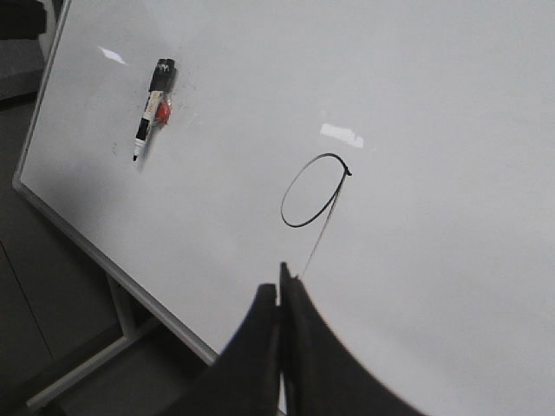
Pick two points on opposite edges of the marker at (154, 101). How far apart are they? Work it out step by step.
Real size ≈ 12.9 cm
Opposite edges: (139, 154), (167, 59)
Size in pixels = sqrt((167 - 139)^2 + (154 - 59)^2) = 99 px
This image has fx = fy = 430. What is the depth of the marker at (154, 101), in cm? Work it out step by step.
Depth = focal length * real size / size in pixels = 430 * 12.9 / 99 = 56.0 cm
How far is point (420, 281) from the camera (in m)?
0.368
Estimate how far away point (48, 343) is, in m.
1.121
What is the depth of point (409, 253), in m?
0.375
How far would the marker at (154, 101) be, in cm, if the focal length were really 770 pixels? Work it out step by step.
Depth = focal length * real size / size in pixels = 770 * 12.9 / 99 = 100.3 cm
